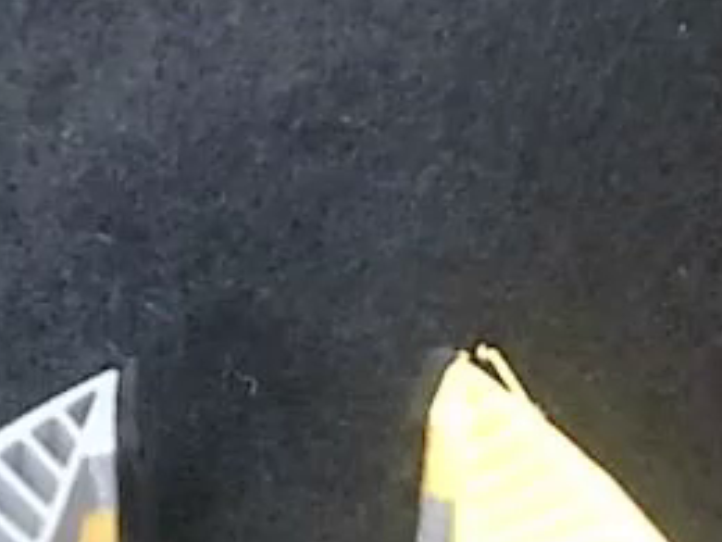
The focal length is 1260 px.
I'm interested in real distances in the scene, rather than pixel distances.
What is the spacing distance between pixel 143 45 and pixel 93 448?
1.82 inches

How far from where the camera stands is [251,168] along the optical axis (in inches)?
5.50

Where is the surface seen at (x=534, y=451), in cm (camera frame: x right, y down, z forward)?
(1.5, 1.6, 11.8)

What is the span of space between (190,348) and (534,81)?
0.049 m

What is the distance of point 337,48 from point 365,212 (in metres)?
0.019

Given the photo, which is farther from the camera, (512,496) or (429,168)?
(429,168)

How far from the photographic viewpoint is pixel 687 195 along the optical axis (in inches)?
5.91

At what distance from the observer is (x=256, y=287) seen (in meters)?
0.140

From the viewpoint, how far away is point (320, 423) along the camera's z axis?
143 mm

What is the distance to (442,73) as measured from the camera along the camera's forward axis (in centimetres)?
14.4

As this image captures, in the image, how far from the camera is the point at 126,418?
13.6 centimetres

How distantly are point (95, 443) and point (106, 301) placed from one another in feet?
0.079

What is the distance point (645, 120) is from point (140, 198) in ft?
0.191

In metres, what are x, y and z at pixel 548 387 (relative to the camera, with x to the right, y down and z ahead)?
(0.021, 0.013, 0.148)

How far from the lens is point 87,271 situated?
0.447 ft

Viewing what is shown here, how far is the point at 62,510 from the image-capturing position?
108mm

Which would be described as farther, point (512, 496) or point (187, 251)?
point (187, 251)

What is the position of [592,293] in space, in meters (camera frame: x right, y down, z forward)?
(0.026, 0.002, 0.148)

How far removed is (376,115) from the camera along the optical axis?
14.2 centimetres

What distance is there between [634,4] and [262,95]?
4.4cm
